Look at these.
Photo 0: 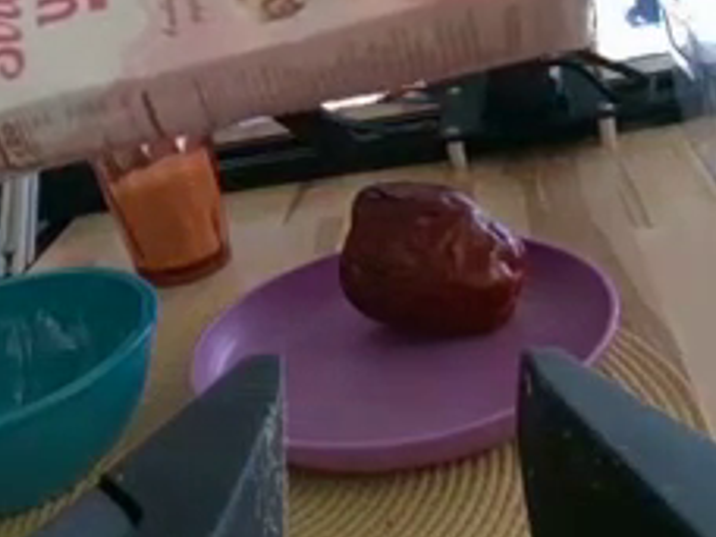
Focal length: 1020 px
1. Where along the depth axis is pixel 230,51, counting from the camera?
350 millimeters
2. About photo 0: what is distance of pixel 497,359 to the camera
465 millimeters
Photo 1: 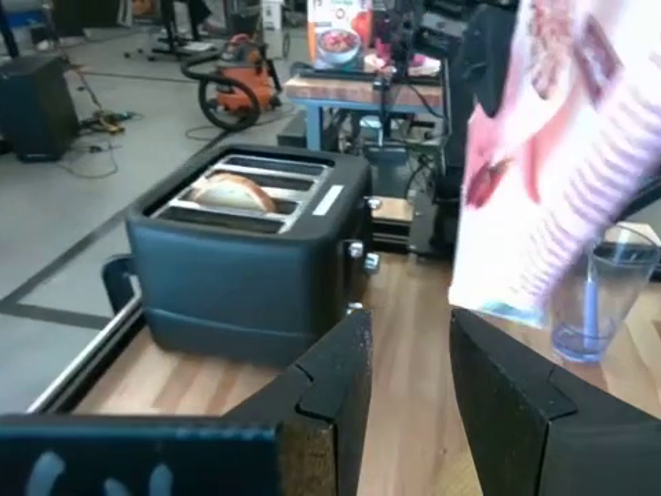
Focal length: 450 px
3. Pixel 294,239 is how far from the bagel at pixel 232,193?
118 millimeters
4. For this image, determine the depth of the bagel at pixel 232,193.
494 millimeters
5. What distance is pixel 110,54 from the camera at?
5608 millimeters
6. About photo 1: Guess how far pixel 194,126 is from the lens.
3966 millimeters
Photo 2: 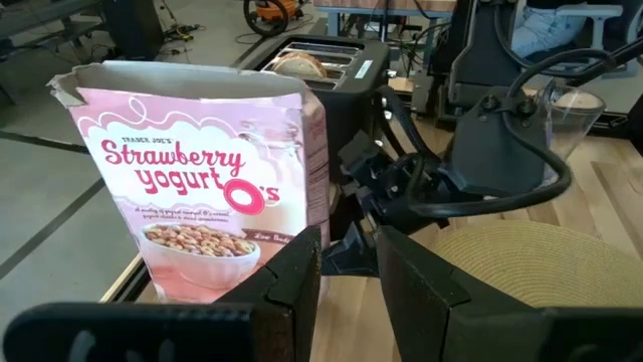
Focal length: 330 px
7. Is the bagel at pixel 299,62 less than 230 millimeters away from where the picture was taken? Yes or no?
No
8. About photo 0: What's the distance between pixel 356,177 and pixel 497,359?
328 millimeters
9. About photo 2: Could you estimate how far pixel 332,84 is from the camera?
500 millimeters
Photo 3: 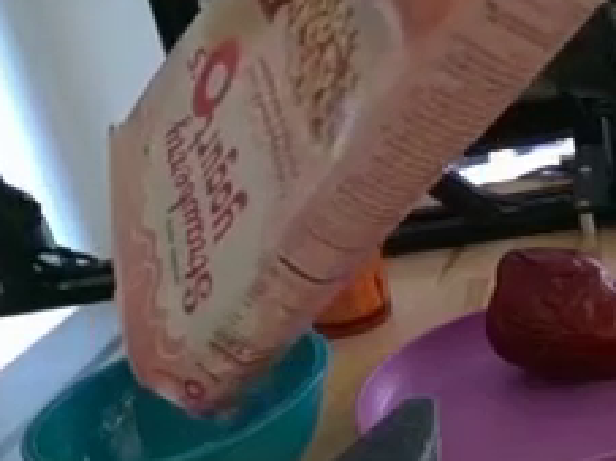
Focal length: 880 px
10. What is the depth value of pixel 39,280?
904 millimeters
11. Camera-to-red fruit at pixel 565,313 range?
442 millimeters
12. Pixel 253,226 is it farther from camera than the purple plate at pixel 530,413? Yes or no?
No
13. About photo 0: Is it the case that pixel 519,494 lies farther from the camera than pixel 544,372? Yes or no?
Yes
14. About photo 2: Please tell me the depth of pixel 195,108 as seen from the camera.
223 millimeters
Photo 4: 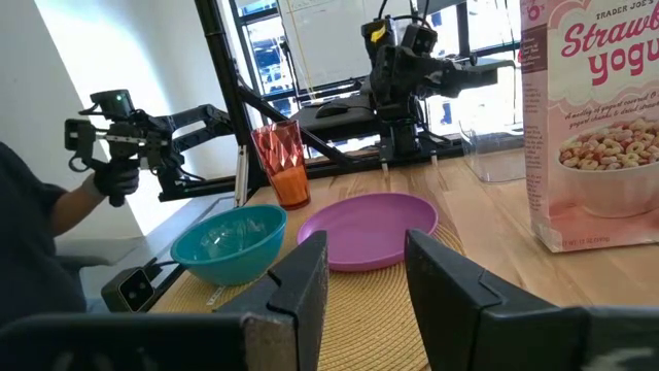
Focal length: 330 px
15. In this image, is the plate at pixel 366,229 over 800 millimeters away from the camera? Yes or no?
No
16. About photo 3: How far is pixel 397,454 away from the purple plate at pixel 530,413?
387 millimeters
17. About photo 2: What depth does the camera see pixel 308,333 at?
79 millimeters
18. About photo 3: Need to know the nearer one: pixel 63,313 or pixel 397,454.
Pixel 397,454
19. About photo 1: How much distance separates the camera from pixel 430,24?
339 millimeters
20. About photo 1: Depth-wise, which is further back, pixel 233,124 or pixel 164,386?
Pixel 233,124
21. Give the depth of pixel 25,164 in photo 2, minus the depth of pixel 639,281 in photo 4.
1736 millimeters
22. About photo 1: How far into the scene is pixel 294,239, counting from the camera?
414 millimeters
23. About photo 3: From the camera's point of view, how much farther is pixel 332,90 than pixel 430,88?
47 millimeters
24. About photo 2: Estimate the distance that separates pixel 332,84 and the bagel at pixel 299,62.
76 millimeters
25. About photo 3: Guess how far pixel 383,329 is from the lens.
638 millimeters
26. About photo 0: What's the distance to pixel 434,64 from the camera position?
350 millimeters
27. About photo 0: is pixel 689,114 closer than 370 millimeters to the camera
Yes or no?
No
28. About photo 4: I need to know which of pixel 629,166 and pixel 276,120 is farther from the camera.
Pixel 276,120
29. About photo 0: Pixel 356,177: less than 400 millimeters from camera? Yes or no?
No
